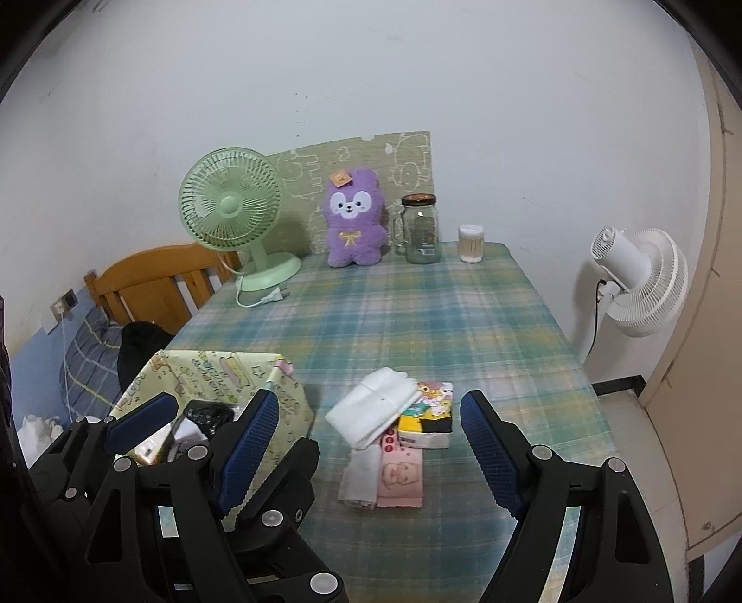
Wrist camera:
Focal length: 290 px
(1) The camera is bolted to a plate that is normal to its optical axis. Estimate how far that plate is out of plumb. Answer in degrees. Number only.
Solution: 31
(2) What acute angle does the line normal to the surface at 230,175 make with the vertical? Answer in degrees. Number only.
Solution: 84
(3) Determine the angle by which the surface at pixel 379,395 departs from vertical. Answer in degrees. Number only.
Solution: 70
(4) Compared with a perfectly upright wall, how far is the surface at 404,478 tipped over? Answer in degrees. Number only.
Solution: 87
